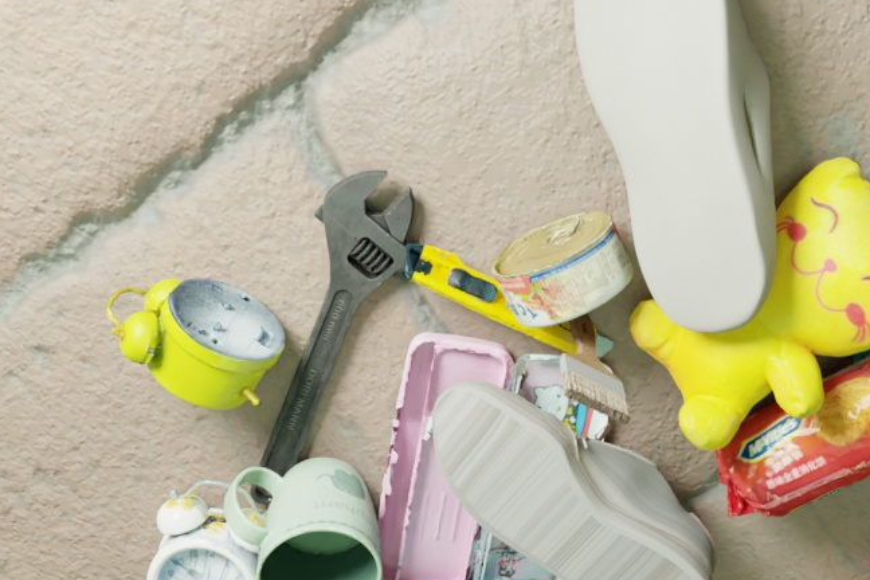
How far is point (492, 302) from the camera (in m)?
0.833
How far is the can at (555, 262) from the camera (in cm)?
80.4
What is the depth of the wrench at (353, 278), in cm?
86.1
